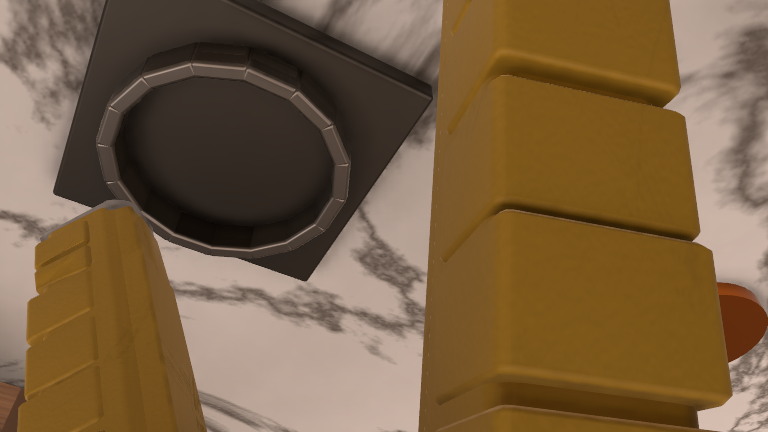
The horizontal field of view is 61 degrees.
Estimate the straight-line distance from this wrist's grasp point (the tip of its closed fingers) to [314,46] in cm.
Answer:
15.0

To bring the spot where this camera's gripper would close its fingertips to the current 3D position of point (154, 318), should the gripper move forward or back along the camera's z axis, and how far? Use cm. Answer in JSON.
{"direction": "back", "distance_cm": 2.6}

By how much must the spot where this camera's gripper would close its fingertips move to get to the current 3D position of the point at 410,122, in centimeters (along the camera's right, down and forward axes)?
(0.9, -2.9, 16.2)

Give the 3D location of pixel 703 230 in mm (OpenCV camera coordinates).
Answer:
(178, 8, 367)

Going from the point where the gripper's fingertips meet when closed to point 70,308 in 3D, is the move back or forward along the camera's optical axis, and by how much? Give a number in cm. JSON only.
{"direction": "back", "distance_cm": 2.1}

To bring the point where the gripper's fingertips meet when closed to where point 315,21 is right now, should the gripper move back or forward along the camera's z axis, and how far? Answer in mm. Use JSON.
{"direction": "forward", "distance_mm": 141}

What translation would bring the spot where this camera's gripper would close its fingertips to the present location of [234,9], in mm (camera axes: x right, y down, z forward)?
(-63, -69, 124)

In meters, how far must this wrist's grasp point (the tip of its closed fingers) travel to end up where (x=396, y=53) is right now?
0.16

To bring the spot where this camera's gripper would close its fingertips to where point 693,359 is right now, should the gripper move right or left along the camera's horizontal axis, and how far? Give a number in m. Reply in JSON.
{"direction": "right", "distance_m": 0.018}

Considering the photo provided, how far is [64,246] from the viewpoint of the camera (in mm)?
136

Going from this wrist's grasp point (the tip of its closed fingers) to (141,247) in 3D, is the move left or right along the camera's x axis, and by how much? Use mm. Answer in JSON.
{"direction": "left", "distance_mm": 51}

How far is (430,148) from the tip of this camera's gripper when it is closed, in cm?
18.9

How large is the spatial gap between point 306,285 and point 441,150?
1.099 feet

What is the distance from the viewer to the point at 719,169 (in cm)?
33.7

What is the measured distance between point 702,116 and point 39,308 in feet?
0.98

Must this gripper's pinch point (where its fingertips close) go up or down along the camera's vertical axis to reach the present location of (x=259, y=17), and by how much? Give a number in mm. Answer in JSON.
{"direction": "up", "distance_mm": 67}

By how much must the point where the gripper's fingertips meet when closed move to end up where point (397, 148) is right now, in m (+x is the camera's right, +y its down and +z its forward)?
(0.004, -0.018, 0.172)

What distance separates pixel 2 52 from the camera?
290mm

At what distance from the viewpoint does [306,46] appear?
10.86 inches

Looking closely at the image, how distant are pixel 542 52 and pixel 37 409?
0.311 ft
